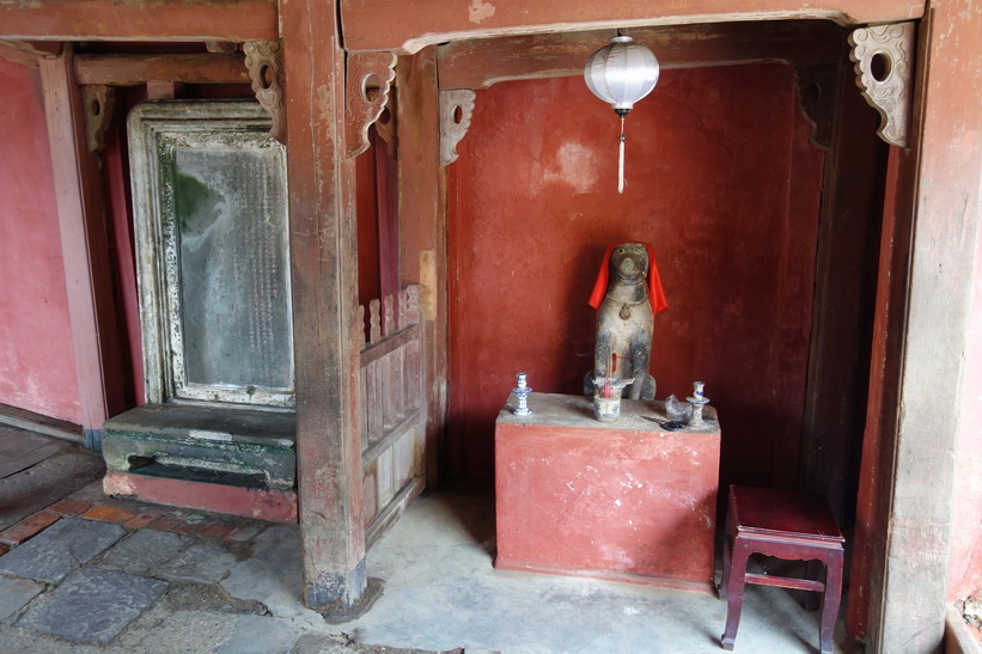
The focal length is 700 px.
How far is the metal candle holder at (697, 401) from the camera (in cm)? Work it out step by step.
Opposite edges: (702, 381), (691, 427)
Physical span ≈ 24.5 cm
Apparent span = √((702 - 691)² + (427 - 381)²) = 47 px
Depth = focal length × physical span / apparent span = 700 × 24.5 / 47 = 364.9 cm
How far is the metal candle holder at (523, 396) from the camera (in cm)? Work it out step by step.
Opposite edges: (522, 372), (521, 416)
Physical span ≈ 24.4 cm
Apparent span = √((522 - 521)² + (416 - 372)²) = 44 px
Depth = focal length × physical span / apparent span = 700 × 24.4 / 44 = 388.2 cm
